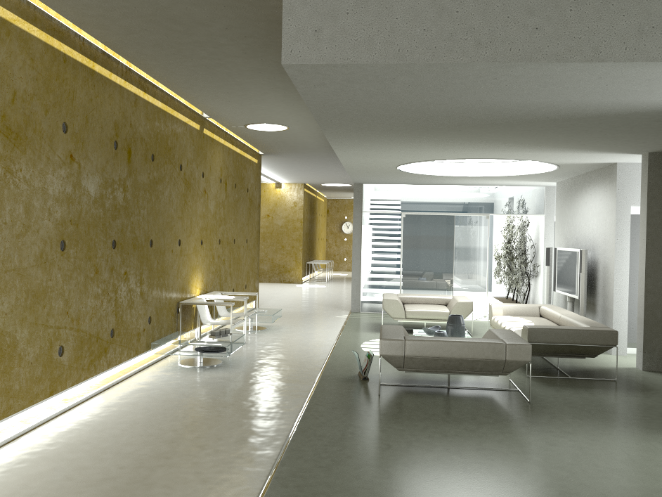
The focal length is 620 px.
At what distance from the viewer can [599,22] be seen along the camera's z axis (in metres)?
3.89

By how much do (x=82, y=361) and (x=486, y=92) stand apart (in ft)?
13.8

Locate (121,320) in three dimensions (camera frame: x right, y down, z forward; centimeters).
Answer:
(-219, 75, 651)

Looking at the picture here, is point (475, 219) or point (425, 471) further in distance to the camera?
point (475, 219)

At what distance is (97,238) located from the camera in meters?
5.90

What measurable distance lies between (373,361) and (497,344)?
2.19 metres

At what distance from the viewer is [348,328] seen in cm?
1074

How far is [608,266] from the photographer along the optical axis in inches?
355

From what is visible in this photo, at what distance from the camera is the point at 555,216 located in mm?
11898

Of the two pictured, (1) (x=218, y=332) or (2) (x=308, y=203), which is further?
(2) (x=308, y=203)

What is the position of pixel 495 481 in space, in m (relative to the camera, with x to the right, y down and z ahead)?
(1.08, 1.52, 4.11)

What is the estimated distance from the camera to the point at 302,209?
2036cm

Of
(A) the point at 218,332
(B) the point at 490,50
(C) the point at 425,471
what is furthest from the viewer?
(A) the point at 218,332

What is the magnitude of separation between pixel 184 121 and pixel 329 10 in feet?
15.5

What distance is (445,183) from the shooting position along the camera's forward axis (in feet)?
41.1

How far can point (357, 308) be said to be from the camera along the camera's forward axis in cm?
1311

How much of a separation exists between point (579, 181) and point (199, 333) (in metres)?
6.72

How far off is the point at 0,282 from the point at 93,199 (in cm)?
155

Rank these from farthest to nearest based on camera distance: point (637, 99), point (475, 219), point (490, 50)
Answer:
point (475, 219), point (637, 99), point (490, 50)

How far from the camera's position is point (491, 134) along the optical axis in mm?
6650

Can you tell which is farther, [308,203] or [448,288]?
[308,203]

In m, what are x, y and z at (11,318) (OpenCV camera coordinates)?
(-2.36, 0.52, 4.58)

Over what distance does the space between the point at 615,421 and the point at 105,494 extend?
427 centimetres
